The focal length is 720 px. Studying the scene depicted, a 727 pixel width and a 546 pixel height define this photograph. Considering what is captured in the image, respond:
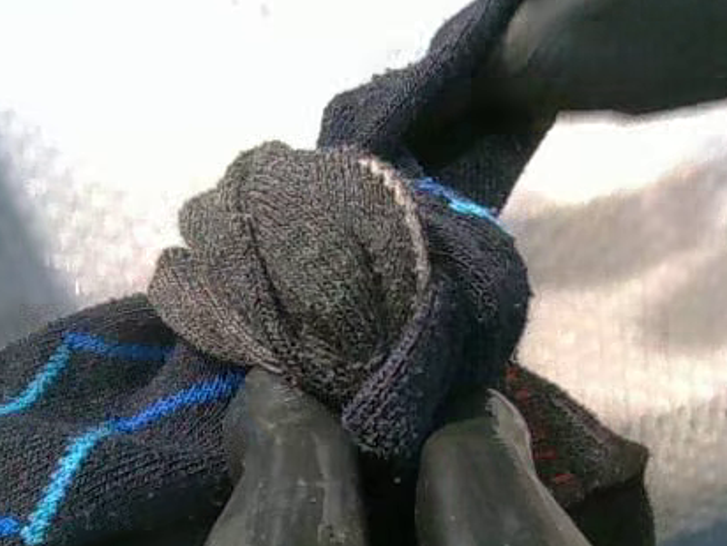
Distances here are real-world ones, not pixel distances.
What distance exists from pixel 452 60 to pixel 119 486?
7.4cm

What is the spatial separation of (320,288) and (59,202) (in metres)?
0.174

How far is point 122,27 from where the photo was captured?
0.213m

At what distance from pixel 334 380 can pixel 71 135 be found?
0.171 meters

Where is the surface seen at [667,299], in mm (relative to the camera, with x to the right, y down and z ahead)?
(106, 10, 258)

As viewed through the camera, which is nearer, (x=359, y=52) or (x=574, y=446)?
(x=574, y=446)

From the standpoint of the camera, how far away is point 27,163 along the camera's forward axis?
0.220m

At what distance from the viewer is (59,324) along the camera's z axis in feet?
0.343

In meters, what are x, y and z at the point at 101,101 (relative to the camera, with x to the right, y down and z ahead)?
(-0.080, -0.052, 0.216)

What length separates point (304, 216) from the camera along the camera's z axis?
8.4cm

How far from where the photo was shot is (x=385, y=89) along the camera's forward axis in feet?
0.348

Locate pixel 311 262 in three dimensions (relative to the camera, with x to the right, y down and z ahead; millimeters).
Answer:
(-6, -1, 80)

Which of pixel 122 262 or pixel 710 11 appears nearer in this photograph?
pixel 710 11

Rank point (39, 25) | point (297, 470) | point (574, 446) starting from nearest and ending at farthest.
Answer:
point (297, 470) < point (574, 446) < point (39, 25)

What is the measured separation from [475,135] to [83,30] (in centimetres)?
14.9

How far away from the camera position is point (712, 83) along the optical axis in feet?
0.428

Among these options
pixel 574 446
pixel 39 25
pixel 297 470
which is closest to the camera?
pixel 297 470

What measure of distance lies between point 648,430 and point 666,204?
88 mm

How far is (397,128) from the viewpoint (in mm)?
101

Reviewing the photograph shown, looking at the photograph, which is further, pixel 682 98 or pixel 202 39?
pixel 202 39

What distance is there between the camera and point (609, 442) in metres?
0.113

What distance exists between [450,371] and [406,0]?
0.164 m

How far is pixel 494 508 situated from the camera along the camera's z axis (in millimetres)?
63
